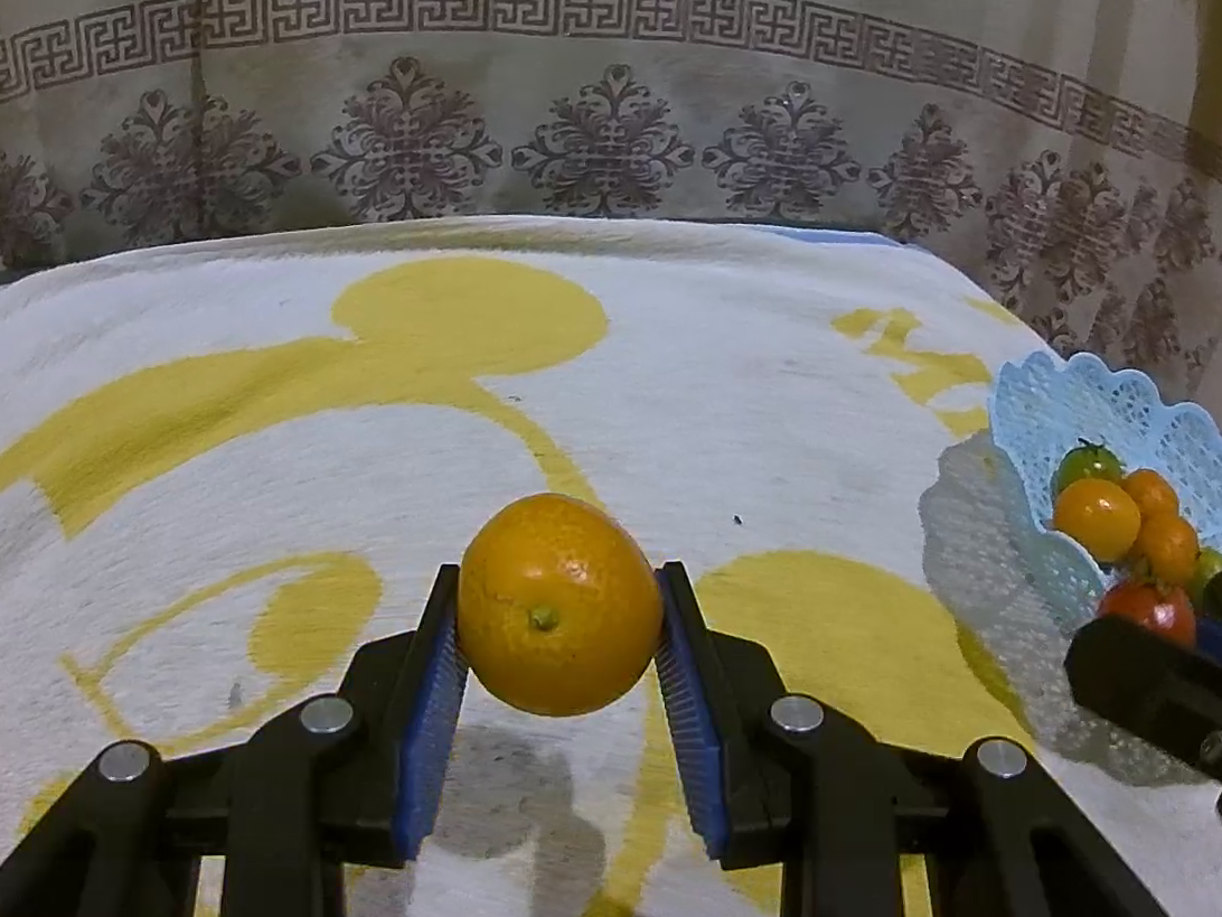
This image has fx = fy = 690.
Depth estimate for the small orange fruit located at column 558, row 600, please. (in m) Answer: 0.093
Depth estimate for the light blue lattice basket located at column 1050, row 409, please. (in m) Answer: 0.280
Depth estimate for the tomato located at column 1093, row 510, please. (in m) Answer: 0.223
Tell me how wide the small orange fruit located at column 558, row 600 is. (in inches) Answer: 1.3
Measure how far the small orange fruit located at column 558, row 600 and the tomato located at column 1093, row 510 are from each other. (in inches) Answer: 10.2
